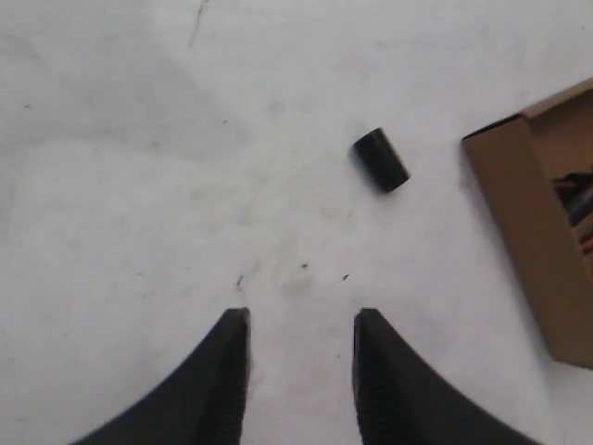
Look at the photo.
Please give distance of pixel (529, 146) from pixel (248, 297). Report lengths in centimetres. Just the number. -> 15.8
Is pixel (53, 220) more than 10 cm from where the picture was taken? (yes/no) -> yes
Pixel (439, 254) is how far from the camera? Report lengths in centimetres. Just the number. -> 25.8
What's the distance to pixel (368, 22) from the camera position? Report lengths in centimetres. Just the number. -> 25.8
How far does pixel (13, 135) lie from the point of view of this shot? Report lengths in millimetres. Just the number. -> 202
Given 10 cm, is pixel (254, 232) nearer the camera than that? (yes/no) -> no
